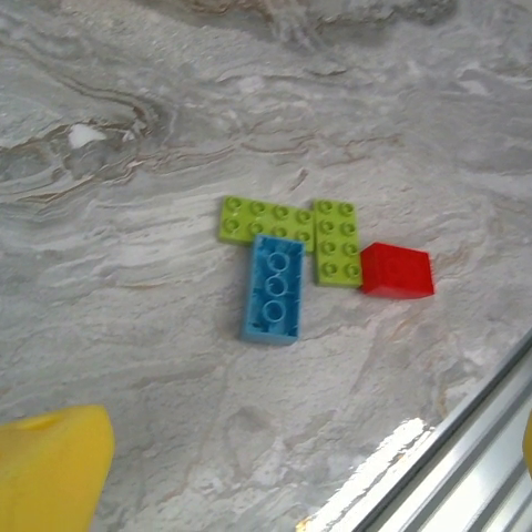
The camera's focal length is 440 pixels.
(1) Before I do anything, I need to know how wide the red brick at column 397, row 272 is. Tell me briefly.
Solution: About 0.051 m, judging by the image.
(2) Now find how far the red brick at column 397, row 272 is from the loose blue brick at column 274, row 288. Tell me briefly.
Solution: About 0.085 m.
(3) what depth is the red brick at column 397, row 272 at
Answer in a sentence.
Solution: It's 0.294 m away.
